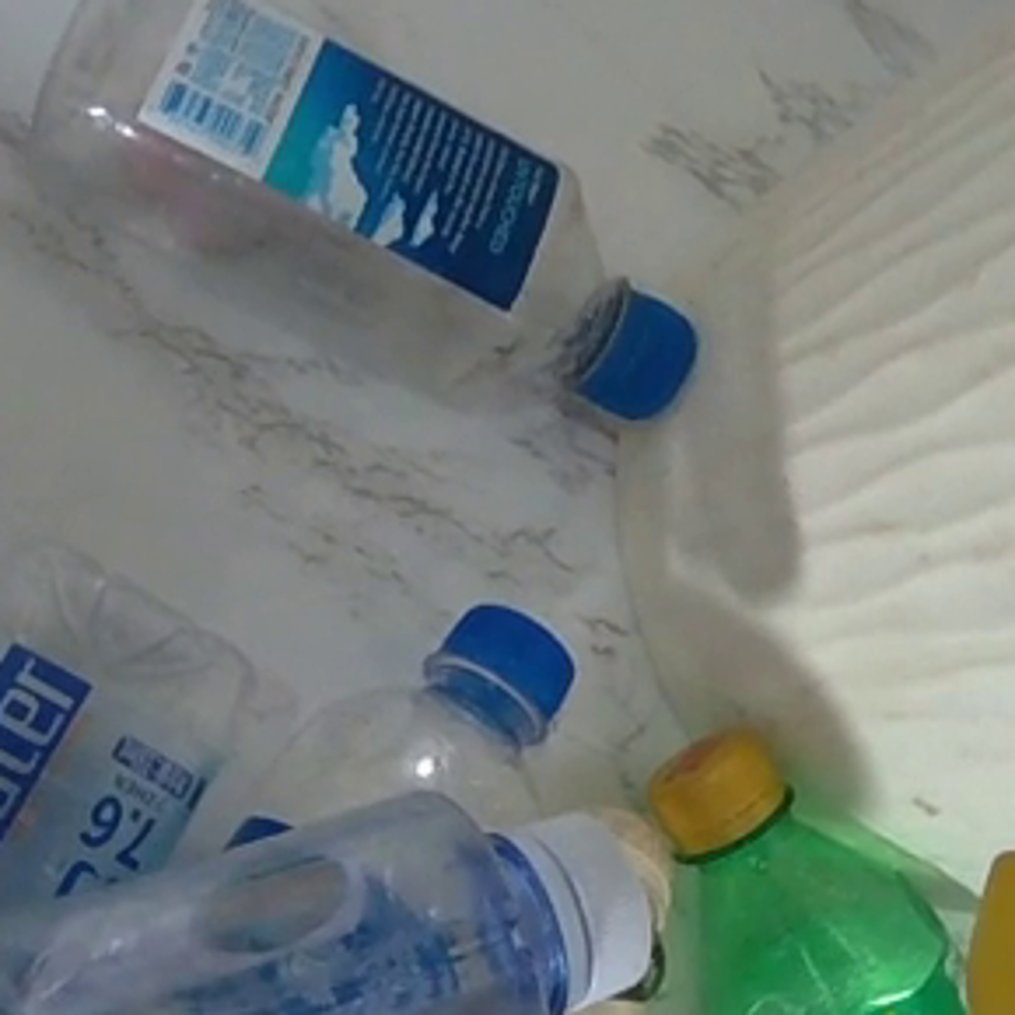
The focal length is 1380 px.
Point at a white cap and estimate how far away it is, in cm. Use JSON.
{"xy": [600, 901], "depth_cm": 22.9}
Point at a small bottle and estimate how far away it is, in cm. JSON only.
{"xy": [327, 190], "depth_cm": 29.2}
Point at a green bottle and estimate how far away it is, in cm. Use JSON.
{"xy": [831, 995], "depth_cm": 30.4}
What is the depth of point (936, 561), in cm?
26.0
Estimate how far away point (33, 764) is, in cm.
23.6
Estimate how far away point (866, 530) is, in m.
0.277
